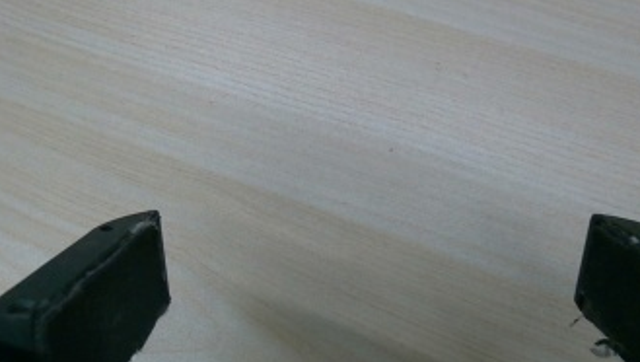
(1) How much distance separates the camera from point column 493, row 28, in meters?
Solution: about 0.155 meters
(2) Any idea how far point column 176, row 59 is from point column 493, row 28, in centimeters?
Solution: about 11.7 centimeters
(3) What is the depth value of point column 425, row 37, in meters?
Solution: about 0.155 meters
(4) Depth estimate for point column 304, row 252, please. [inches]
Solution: about 5.2 inches
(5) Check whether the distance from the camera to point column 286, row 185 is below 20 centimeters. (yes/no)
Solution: yes
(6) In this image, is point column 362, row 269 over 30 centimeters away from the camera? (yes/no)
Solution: no
